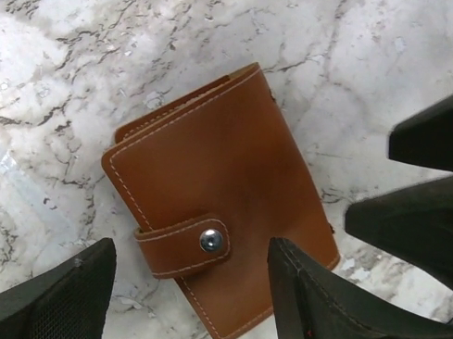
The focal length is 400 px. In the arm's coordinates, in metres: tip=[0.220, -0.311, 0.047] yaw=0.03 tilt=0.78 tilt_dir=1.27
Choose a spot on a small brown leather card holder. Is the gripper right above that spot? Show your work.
Small brown leather card holder: at (206, 169)
Where the gripper would land: (182, 238)
Offset right in the picture ≈ 0.011 m
Offset up in the picture ≈ 0.028 m
Picture right, in the arm's axes = (cos(yaw), sin(yaw)) = (cos(0.03), sin(0.03)) = (1.000, 0.030)
Picture up, in the arm's axes = (-sin(yaw), cos(yaw)) = (-0.030, 1.000)
Move = offset right × picture right + offset up × picture up = 0.011 × (1.000, 0.030) + 0.028 × (-0.030, 1.000) = (0.010, 0.028) m
Target = tip + move = (0.220, -0.311) + (0.010, 0.028) = (0.230, -0.283) m
Distance to move = √(0.010² + 0.028²) = 0.030 m
Lined up (within 0.02 m)? 0.030 ≥ 0.02, so no
